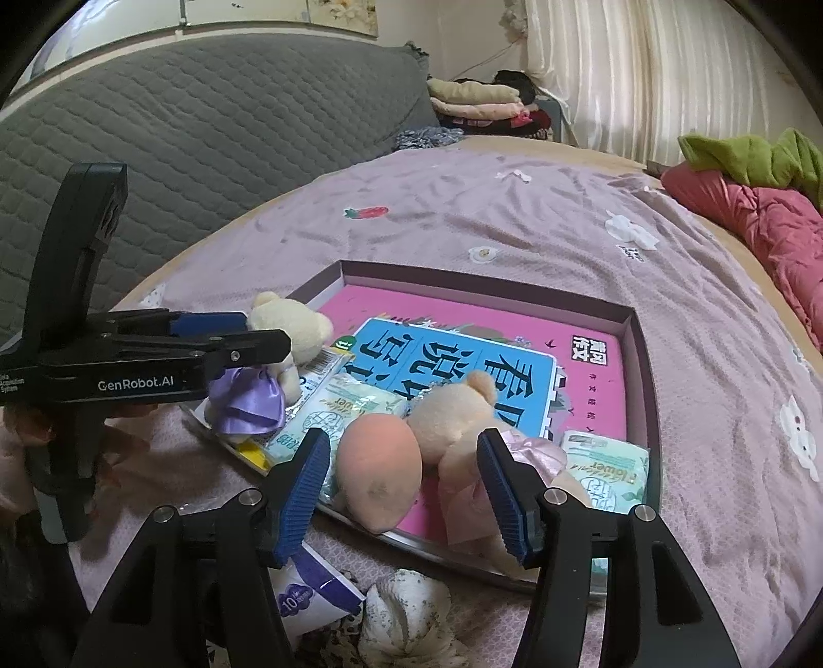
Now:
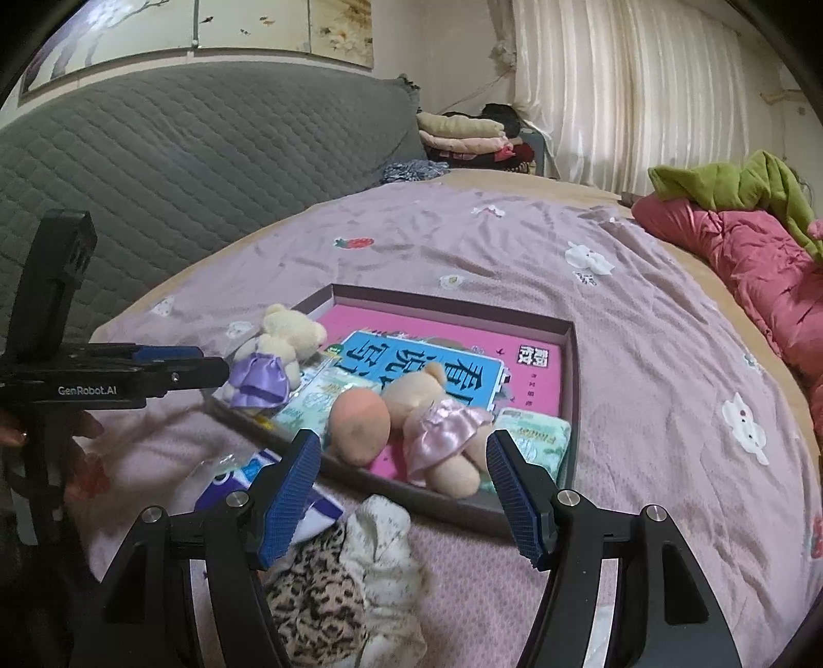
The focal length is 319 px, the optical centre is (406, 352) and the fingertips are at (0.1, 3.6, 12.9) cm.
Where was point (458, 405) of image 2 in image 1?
[517, 439]
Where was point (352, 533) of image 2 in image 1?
[373, 615]
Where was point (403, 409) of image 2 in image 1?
[439, 441]
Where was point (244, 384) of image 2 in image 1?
[227, 405]
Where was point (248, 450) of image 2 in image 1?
[238, 485]
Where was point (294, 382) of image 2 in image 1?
[293, 393]
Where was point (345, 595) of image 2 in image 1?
out of view
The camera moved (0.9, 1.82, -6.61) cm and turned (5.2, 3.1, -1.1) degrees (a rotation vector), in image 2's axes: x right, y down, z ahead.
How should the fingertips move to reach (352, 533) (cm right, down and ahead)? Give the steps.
Match in image 1: (373, 615)
Lens distortion: too large to triangulate
Depth ≈ 15.2 cm
Right of the camera ≈ -2.9 cm
Down from the camera ≈ 9.9 cm
From the fingertips = (right, down, depth) - fingertips = (-2.9, 9.9, 15.2) - (0.1, 3.6, 12.9) = (-3.0, 6.3, 2.3) cm
Is that point where the fingertips would close? no
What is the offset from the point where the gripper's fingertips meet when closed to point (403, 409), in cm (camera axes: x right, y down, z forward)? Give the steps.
Match in image 1: (439, 441)
Lens distortion: small
With the camera's turn undone = (439, 441) rotated by (-5.2, -3.1, 1.1) degrees = (420, 473)
Disparity in y = 473 - 409 = 64 px
Pixels from centre = 473 - 352 = 121 px
Depth = (focal length * move down - pixels from centre * move ahead) / disparity = (319 * 1.82 - 121 * (-6.61)) / 64 = (580.58 - (-799.81)) / 64 = 1380.39 / 64 = 21.6 cm
Right of the camera = (x - centre x) * depth / focal length = (403 - 406) * 21.6 / 319 = -0.2 cm
Down from the camera = (y - centre y) * depth / focal length = (409 - 352) * 21.6 / 319 = 3.9 cm
From the fingertips = (right, down, depth) - fingertips = (-0.2, 3.9, 21.6) - (0.1, 3.6, 12.9) = (-0.3, 0.3, 8.7) cm
Is that point where the fingertips would close? no
